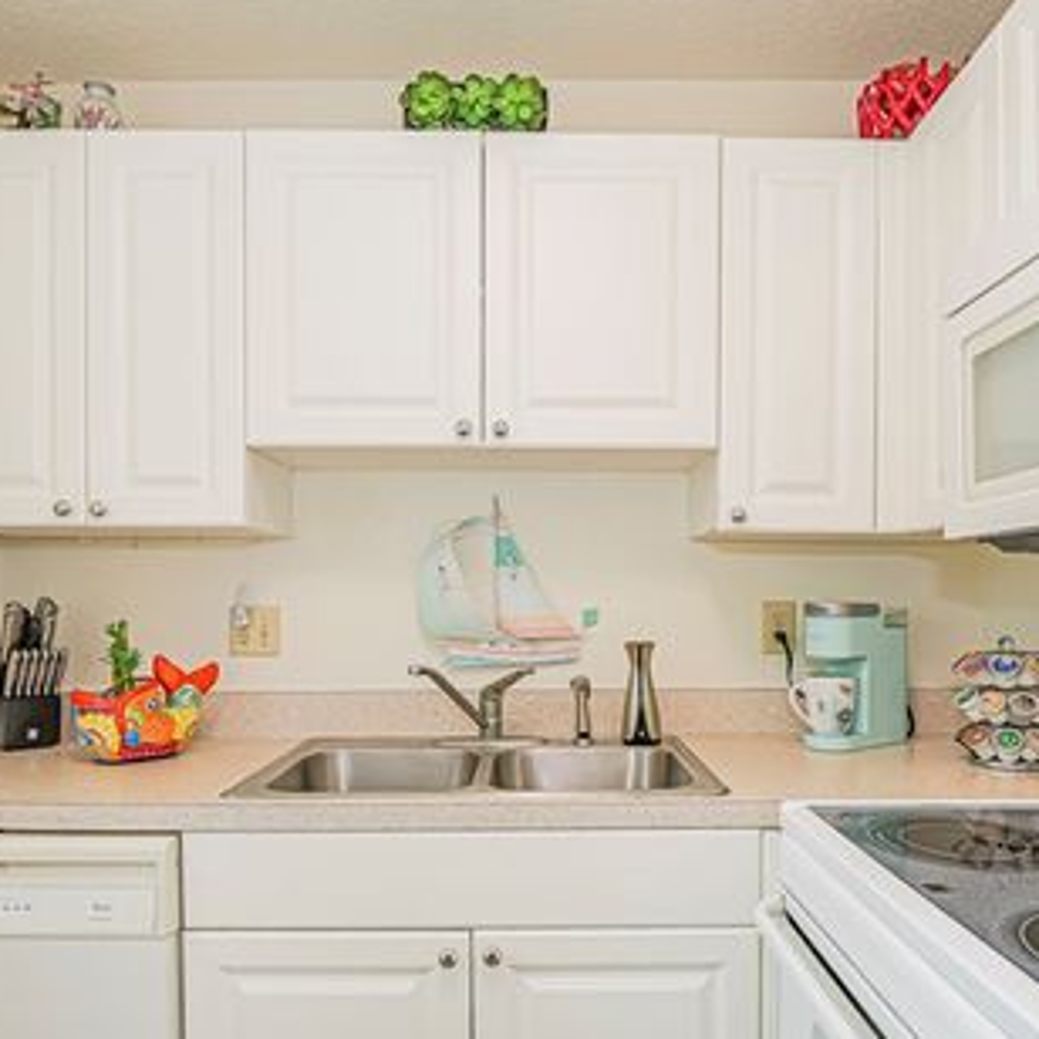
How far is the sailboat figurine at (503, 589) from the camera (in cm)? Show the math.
Edges: (461, 519), (557, 666)
True size ~ 40.6 cm
Apparent size = sqrt((557 - 461)**2 + (666 - 519)**2) = 176 px
Focal length ~ 780 px
Depth = focal length * true size / apparent size = 780 * 40.6 / 176 = 179.9 cm
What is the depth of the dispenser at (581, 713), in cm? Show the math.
Edges: (580, 674), (582, 744)
True size ~ 15.0 cm
Apparent size = sqrt((582 - 580)**2 + (744 - 674)**2) = 70 px
Depth = focal length * true size / apparent size = 780 * 15.0 / 70 = 167.1 cm
